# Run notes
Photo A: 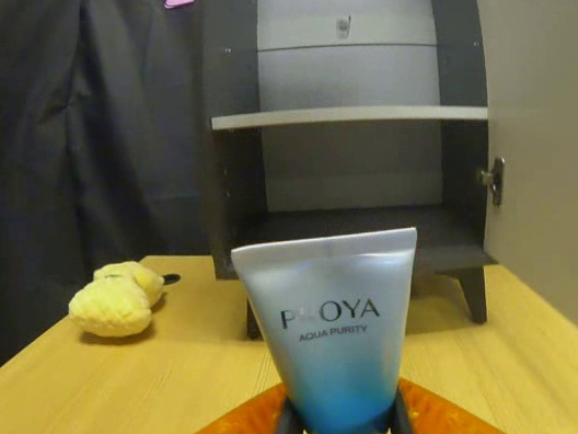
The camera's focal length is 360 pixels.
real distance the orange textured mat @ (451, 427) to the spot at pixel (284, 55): 0.649m
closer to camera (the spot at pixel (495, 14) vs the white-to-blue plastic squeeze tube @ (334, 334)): the white-to-blue plastic squeeze tube @ (334, 334)
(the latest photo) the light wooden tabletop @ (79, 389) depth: 0.333m
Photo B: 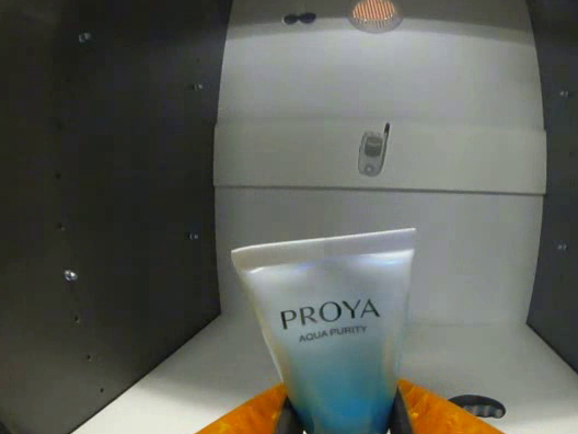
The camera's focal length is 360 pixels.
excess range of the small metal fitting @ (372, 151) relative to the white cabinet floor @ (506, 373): 0.097m
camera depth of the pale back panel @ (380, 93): 0.308m
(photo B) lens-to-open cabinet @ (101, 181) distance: 0.201m
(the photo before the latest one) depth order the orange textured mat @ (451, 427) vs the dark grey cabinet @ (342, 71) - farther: the dark grey cabinet
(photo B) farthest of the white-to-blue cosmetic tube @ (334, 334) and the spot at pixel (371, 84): the spot at pixel (371, 84)
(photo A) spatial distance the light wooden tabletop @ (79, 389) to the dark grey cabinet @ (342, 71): 0.680m
